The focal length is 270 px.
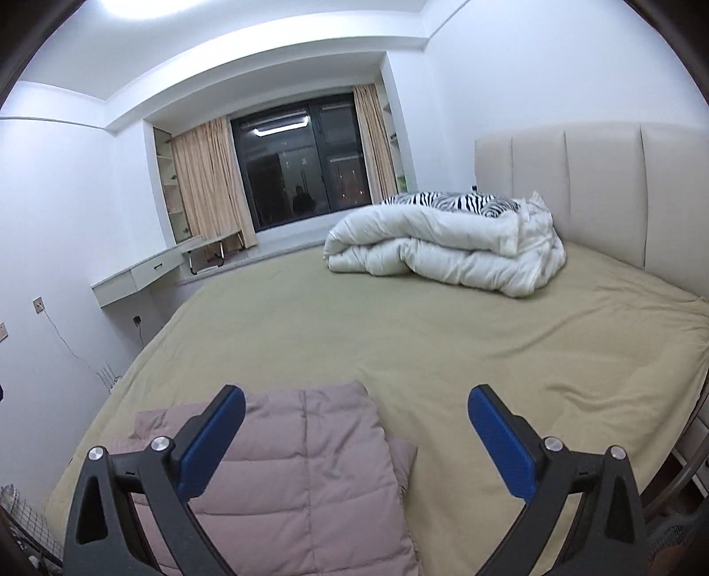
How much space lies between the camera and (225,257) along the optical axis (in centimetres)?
285.4

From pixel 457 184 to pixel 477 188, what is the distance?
31.56 inches

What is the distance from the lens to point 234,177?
2.814m

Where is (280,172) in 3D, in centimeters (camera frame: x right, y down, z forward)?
(-96.7, -172.3, 311.2)

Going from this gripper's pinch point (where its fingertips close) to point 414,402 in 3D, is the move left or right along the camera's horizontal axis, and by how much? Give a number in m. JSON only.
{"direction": "right", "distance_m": 0.100}

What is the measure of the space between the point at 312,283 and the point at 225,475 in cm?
93.7

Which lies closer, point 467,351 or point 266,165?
point 467,351

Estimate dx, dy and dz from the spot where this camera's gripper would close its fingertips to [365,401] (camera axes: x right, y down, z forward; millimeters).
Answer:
(14, 110, 273)

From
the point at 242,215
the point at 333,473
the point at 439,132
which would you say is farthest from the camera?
the point at 242,215

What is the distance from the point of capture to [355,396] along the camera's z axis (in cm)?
41.1

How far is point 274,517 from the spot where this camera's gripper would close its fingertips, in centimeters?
23.4

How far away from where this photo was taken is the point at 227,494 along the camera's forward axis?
0.243 m

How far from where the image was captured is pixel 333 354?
2.088 ft

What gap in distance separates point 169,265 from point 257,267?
3.795 ft

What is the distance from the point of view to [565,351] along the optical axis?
0.439 metres

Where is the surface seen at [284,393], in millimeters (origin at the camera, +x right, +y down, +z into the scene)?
(-116, 143, 418)

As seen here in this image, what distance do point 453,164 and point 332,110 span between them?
5.688 ft

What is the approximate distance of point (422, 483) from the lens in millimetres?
293

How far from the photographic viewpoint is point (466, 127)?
6.362ft

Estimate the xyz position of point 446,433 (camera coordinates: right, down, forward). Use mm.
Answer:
(136, 191, 358)

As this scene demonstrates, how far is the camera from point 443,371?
49.5 cm

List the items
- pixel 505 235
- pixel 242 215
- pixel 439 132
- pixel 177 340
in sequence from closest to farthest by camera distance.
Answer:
pixel 505 235 → pixel 177 340 → pixel 439 132 → pixel 242 215

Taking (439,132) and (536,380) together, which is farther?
(439,132)

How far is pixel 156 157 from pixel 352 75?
8.084ft

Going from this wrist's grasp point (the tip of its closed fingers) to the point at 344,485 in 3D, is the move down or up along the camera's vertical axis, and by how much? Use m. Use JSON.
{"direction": "down", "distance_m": 0.164}

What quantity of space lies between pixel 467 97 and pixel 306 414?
2.590 m

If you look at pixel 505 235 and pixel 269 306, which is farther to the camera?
pixel 269 306
